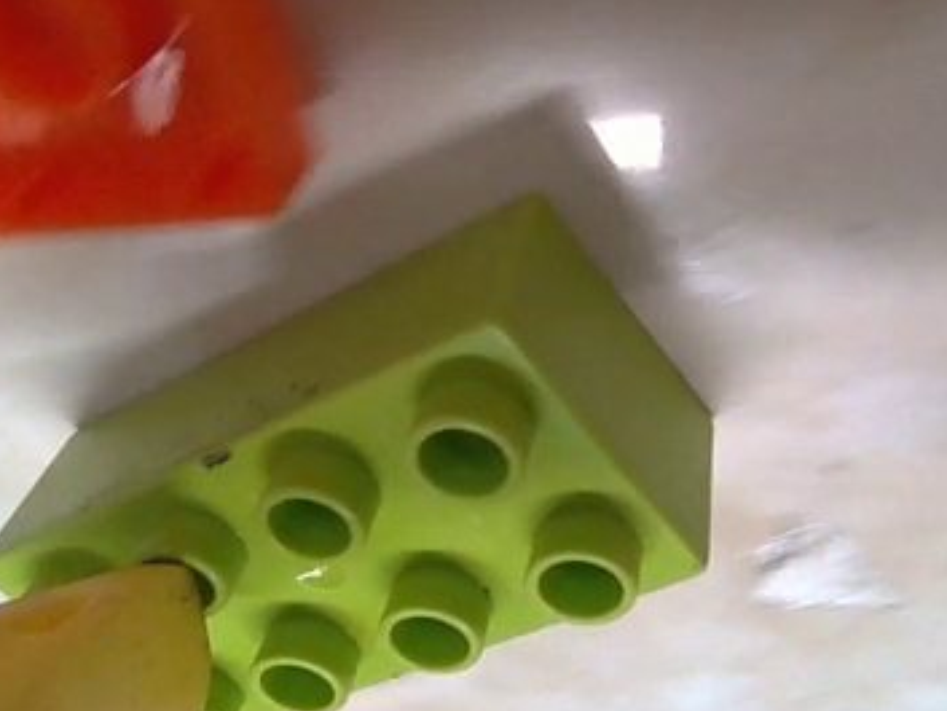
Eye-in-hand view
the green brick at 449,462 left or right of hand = Left.
